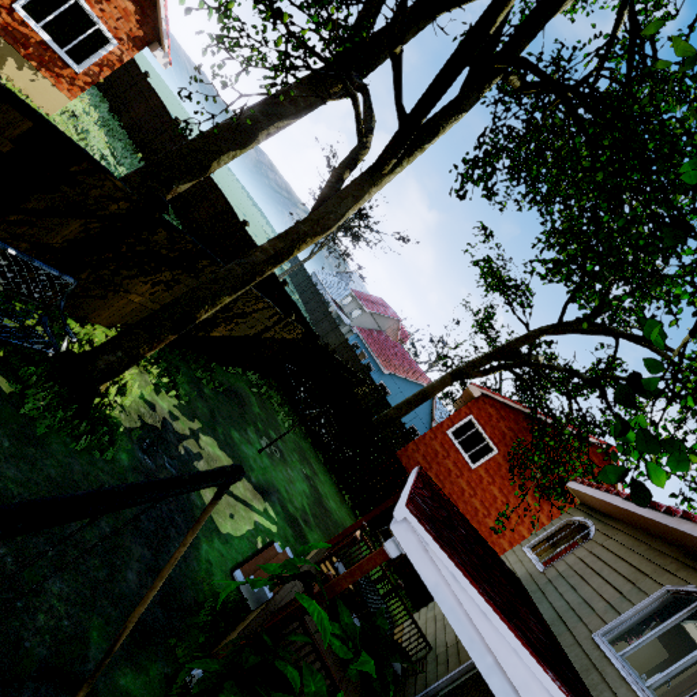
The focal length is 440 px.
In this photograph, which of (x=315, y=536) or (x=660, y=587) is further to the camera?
(x=315, y=536)

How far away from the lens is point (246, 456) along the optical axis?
10254 mm

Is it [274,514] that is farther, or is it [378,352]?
[378,352]

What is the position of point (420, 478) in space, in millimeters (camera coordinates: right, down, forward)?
(1377, 2448, 8261)

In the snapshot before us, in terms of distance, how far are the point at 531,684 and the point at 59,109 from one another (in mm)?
18078

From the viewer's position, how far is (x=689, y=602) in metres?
6.12

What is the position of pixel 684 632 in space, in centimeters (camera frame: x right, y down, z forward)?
(632, 533, 816)

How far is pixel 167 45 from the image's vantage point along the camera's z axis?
12.6 meters

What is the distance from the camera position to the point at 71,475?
5335mm

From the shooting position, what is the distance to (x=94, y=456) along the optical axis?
588 centimetres

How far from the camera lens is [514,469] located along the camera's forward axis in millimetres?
19491

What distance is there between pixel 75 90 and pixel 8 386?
11277 millimetres

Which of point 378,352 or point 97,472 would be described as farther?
point 378,352

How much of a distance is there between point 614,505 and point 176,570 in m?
8.29

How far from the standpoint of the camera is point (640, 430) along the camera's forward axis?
1472mm

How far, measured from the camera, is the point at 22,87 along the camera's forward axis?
38.6 feet

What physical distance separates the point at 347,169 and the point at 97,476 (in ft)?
18.0

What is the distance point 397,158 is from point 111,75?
72.9ft

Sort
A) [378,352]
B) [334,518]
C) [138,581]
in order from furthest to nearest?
[378,352]
[334,518]
[138,581]

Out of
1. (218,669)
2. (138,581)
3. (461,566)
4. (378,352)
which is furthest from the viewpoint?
(378,352)

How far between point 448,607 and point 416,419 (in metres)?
42.4

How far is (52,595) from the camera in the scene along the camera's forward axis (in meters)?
4.24

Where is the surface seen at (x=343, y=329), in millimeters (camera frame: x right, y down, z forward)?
(-667, -2616, 59616)
